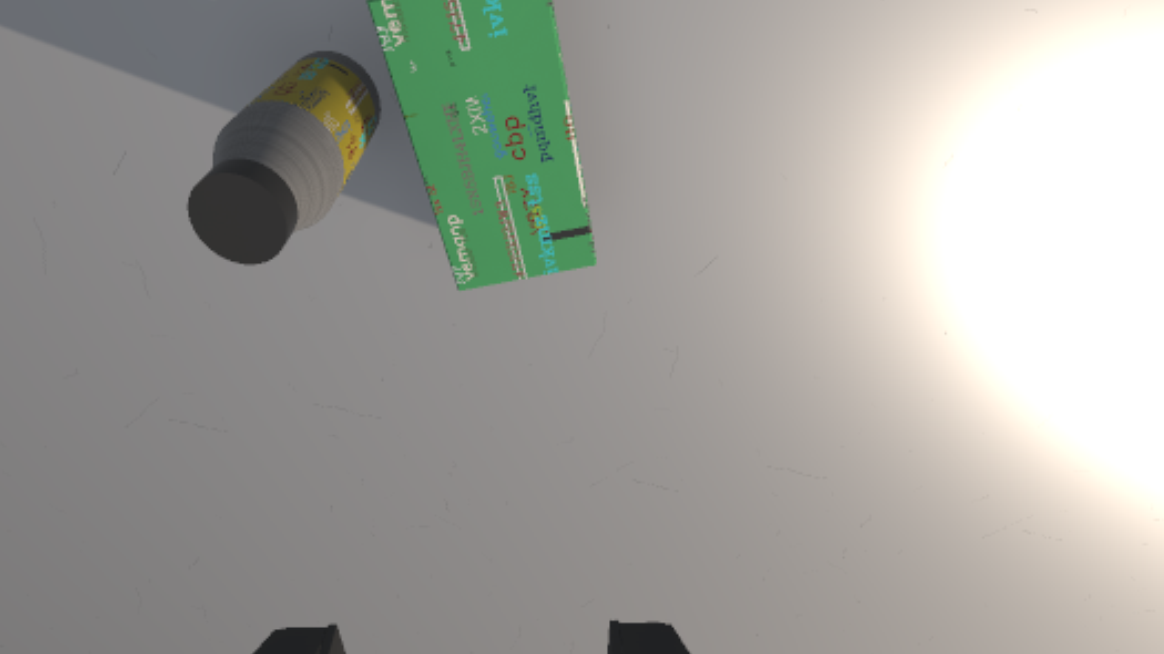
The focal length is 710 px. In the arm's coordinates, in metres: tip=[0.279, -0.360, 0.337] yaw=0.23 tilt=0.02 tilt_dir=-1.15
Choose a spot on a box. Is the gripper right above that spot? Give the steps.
Box: at (488, 114)
Going straight down, the gripper lands at: (516, 120)
Error right in the picture ≈ -0.011 m
Error up in the picture ≈ 0.003 m
Picture right, in the arm's axes = (cos(yaw), sin(yaw)) = (cos(0.23), sin(0.23)) = (0.974, 0.228)
Picture up, in the arm's axes = (-sin(yaw), cos(yaw)) = (-0.228, 0.974)
Move = error right · picture right + error up · picture up = -0.011 · (0.974, 0.228) + 0.003 · (-0.228, 0.974) = (-0.011, 0.000) m
New position = tip + move = (0.279, -0.360) + (-0.011, 0.000) = (0.268, -0.360) m
Length of the move = √((-0.011)² + 0.000²) = 0.011 m
Lined up (within 0.02 m)? 0.011 < 0.02, so yes
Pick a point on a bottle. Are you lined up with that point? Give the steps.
Bottle: at (284, 158)
Going straight down, the gripper lands at: (516, 120)
Error right in the picture ≈ -0.075 m
Error up in the picture ≈ 0.003 m
Picture right, in the arm's axes = (cos(yaw), sin(yaw)) = (cos(0.23), sin(0.23)) = (0.974, 0.228)
Picture up, in the arm's axes = (-sin(yaw), cos(yaw)) = (-0.228, 0.974)
Move = error right · picture right + error up · picture up = -0.075 · (0.974, 0.228) + 0.003 · (-0.228, 0.974) = (-0.074, -0.014) m
New position = tip + move = (0.279, -0.360) + (-0.074, -0.014) = (0.205, -0.374) m
Length of the move = √((-0.074)² + (-0.014)²) = 0.075 m
Lined up (within 0.02 m)? 0.075 ≥ 0.02, so no
